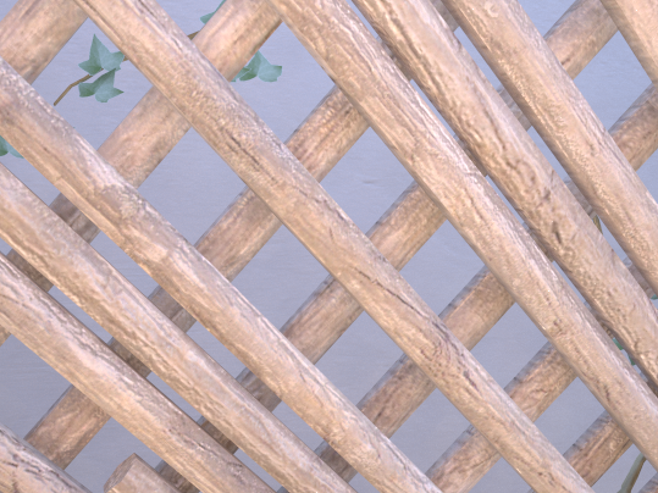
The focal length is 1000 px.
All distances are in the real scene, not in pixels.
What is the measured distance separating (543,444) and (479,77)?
0.24 m

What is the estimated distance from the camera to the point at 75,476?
6.91 ft

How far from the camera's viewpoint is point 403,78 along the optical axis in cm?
66

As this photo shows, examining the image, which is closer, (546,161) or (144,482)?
(144,482)

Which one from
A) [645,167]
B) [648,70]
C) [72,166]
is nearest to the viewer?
[72,166]

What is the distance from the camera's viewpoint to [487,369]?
2.21 metres

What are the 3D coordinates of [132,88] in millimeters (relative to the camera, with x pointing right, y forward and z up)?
(-352, 2073, 261)

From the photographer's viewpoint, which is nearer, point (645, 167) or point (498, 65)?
point (498, 65)

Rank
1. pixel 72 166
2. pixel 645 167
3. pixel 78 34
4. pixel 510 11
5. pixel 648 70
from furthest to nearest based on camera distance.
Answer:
1. pixel 645 167
2. pixel 78 34
3. pixel 648 70
4. pixel 510 11
5. pixel 72 166

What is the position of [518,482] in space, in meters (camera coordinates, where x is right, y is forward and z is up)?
(0.43, 2.24, -0.51)

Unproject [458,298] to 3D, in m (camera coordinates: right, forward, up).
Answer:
(0.09, 0.76, -0.04)

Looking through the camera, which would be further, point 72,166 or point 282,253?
point 282,253

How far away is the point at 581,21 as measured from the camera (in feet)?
2.45

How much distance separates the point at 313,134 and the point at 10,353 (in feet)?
5.00

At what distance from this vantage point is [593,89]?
2188mm

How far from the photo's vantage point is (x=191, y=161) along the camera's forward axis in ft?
6.87

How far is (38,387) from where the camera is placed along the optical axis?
2.08m

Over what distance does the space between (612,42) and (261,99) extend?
0.69m

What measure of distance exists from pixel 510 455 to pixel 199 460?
218 mm

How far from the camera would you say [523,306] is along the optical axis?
70 cm

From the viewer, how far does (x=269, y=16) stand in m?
0.70

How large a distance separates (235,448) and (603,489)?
5.75 feet

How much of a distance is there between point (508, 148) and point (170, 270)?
0.22 m
